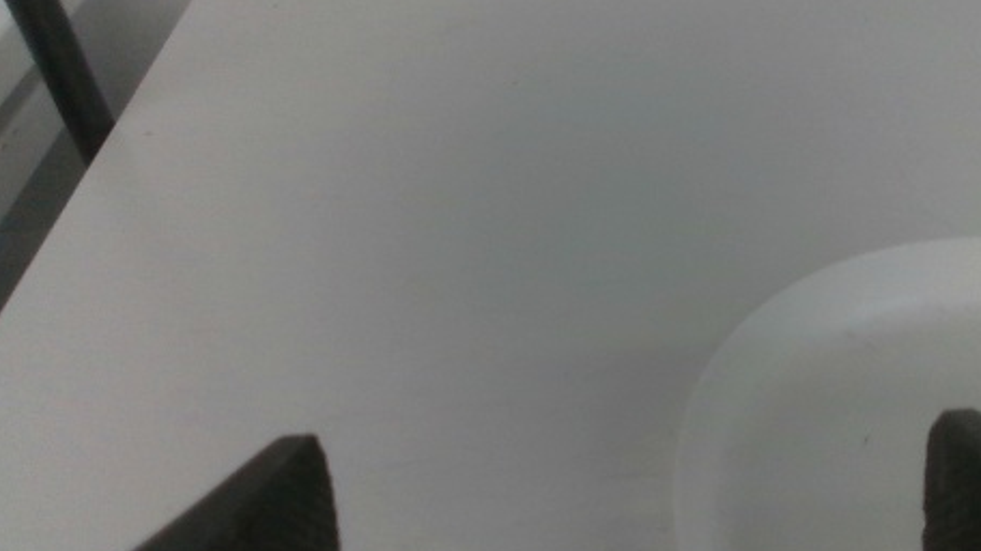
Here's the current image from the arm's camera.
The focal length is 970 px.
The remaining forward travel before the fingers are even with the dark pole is 29.2 cm.
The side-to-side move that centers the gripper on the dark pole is 22.2 cm to the left.
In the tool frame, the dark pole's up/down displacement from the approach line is 0.8 cm up.
